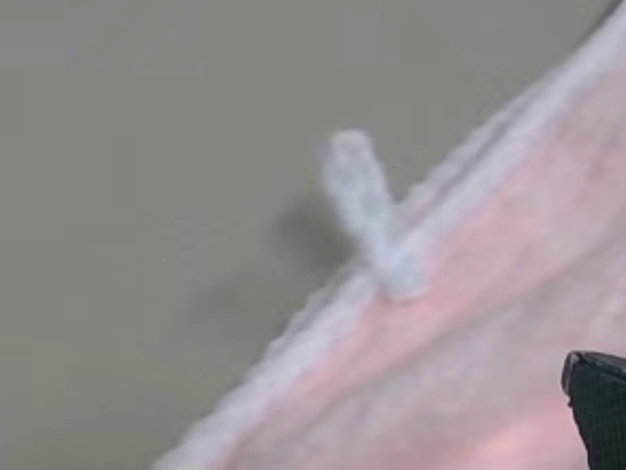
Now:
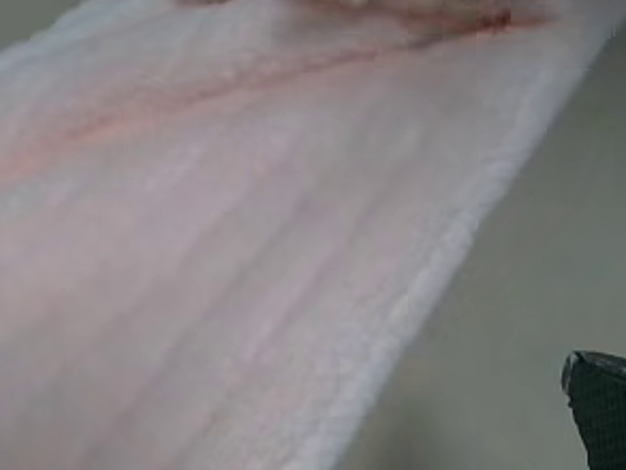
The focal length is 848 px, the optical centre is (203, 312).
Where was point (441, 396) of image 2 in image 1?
out of view
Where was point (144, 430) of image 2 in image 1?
out of view
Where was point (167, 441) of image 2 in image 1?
out of view
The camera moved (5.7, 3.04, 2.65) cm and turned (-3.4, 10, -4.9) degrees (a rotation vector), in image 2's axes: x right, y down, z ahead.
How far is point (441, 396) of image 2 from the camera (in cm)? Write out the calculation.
Same point in image 1: out of view, so can't triangulate
Depth ≈ 13.2 cm
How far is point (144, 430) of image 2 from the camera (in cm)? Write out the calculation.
Same point in image 1: out of view, so can't triangulate
Depth ≈ 12.6 cm
